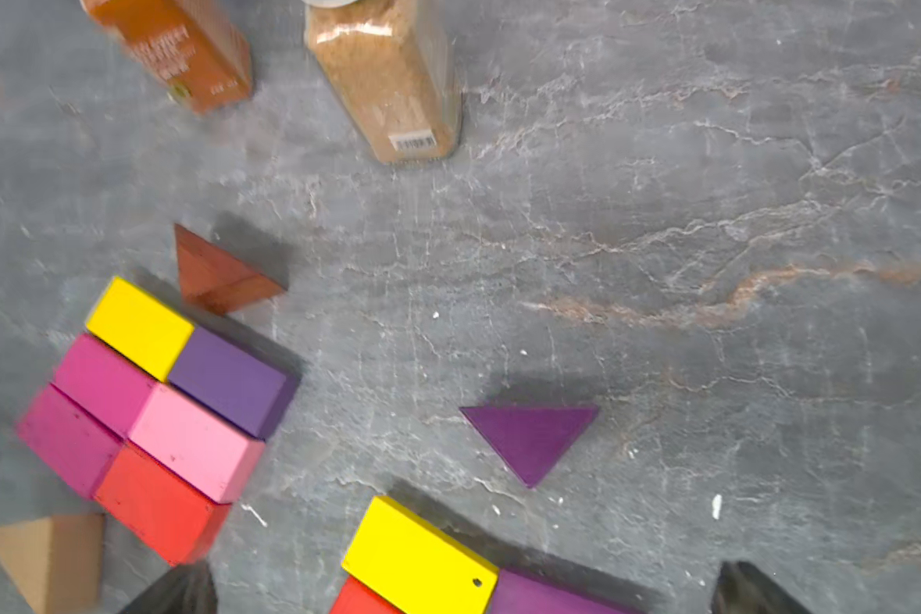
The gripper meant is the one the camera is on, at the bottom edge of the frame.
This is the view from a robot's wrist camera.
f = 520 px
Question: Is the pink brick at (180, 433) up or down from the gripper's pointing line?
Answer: Down

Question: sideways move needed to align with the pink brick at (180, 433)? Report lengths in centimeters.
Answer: 13.9 cm left

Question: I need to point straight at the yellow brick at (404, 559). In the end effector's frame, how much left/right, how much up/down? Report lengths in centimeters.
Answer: 2.6 cm left; 10.3 cm down

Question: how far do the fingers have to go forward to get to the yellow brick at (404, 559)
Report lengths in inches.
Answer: Roughly 3.4 in

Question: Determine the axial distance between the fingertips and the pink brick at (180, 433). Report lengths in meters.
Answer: Roughly 0.134 m

